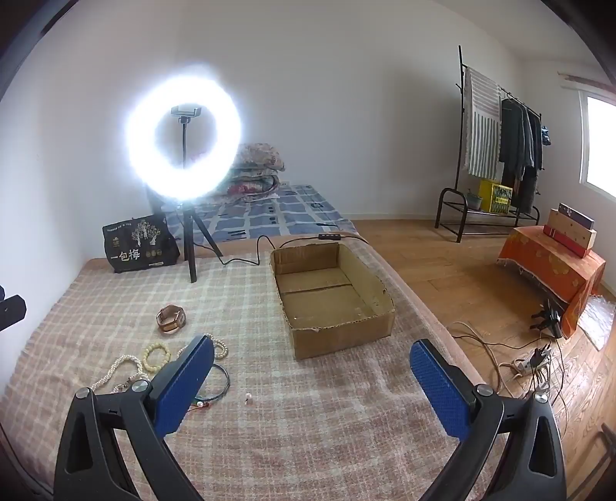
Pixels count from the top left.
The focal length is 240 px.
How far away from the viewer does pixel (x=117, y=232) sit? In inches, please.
20.3 in
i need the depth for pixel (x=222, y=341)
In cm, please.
36.3 cm
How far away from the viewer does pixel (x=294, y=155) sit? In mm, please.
1624 mm
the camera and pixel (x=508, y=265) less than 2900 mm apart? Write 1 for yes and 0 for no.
1
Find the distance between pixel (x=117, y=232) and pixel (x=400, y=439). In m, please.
0.797 m
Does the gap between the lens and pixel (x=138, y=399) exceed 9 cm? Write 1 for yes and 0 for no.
0
